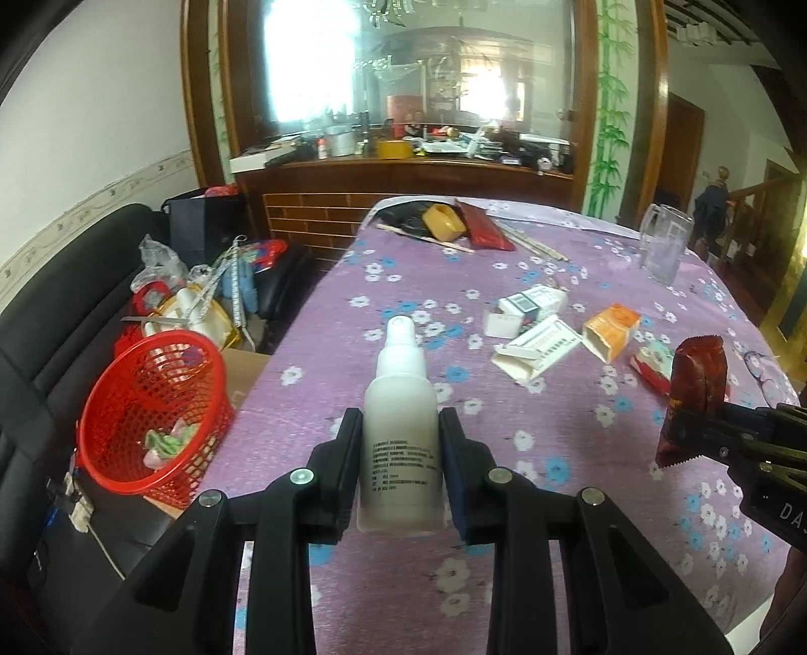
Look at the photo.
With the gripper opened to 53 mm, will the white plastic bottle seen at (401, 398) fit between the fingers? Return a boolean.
true

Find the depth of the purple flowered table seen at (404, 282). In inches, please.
about 17 in

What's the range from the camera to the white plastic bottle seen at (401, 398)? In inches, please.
about 4 in

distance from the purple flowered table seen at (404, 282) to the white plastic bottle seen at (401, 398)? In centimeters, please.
about 34 cm

